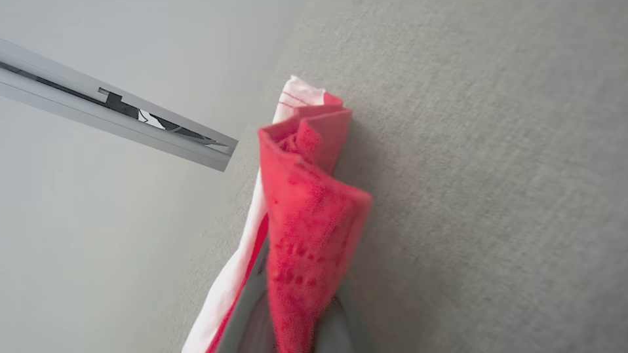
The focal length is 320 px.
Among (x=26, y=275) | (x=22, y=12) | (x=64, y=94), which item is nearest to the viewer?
(x=22, y=12)

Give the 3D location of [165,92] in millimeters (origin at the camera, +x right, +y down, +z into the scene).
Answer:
(-261, -149, 550)

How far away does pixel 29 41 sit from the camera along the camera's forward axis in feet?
1.425

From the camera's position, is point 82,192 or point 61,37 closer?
point 61,37

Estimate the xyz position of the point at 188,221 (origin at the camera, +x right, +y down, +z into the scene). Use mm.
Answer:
(-261, 95, 662)

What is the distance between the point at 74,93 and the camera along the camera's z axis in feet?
1.617

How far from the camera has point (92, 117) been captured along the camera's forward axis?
0.510 meters

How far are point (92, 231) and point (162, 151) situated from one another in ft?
0.661

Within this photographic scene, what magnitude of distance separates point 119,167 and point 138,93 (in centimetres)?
14.0

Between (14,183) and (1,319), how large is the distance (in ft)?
0.948

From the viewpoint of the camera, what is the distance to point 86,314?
64.0cm

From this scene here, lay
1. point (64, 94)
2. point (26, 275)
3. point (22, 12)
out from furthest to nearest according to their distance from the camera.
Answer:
1. point (26, 275)
2. point (64, 94)
3. point (22, 12)

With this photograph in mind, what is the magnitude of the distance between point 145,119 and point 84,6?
192mm

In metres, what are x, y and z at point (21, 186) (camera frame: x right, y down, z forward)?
(-0.486, 0.018, 0.499)

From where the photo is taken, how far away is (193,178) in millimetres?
631

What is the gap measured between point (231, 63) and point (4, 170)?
0.410 meters

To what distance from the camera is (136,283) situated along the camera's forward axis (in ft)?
2.178

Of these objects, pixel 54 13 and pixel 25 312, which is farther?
pixel 25 312

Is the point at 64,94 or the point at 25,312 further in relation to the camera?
the point at 25,312

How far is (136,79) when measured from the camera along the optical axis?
1.707 ft

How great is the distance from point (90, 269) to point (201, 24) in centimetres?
51.1

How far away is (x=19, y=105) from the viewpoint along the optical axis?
45.6 cm

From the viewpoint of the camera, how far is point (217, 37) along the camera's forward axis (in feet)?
1.789
